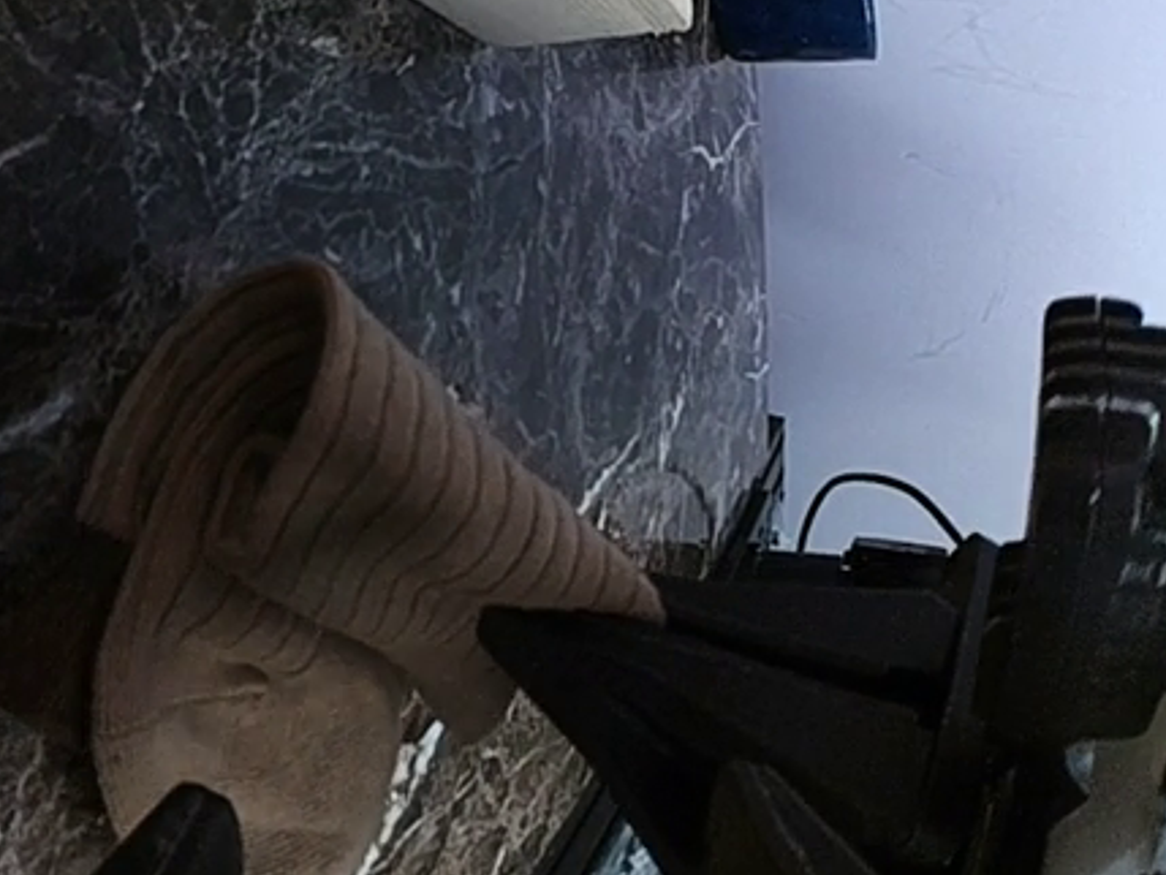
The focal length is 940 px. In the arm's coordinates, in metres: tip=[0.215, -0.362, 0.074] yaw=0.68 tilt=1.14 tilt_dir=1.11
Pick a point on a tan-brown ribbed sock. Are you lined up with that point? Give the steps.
Tan-brown ribbed sock: at (324, 523)
Going straight down, the gripper lands at: (92, 699)
Gap right in the image ≈ 0.024 m
Gap up in the image ≈ 0.025 m
Image right, in the arm's axes = (cos(yaw), sin(yaw)) = (cos(0.68), sin(0.68)) = (0.778, 0.629)
Image up, in the arm's axes = (-sin(yaw), cos(yaw)) = (-0.629, 0.778)
Move = gap right * image right + gap up * image up = 0.024 * (0.778, 0.629) + 0.025 * (-0.629, 0.778) = (0.003, 0.035) m
New position = tip + move = (0.215, -0.362) + (0.003, 0.035) = (0.218, -0.327) m
Length of the move = sqrt(0.003^2 + 0.035^2) = 0.035 m
Lined up (within 0.02 m)? 0.035 >= 0.02, so no
